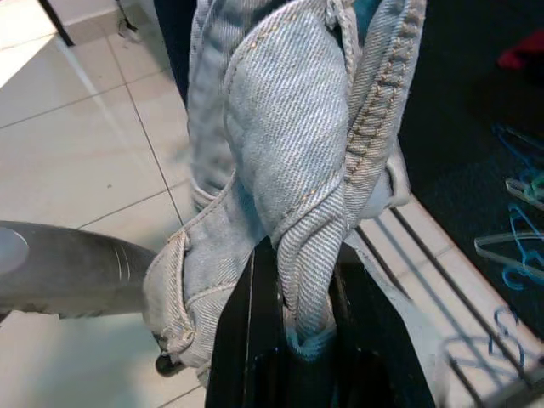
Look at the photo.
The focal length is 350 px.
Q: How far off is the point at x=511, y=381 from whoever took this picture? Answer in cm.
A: Around 74.1 cm.
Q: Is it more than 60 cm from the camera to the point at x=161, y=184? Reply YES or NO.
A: YES.
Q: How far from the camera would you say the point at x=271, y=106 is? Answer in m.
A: Around 0.078 m.
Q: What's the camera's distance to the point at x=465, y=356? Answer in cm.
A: Around 76.9 cm.
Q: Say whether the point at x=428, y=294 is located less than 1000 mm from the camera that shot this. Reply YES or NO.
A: YES.
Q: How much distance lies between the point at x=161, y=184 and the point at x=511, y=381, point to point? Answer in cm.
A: Around 100.6 cm.
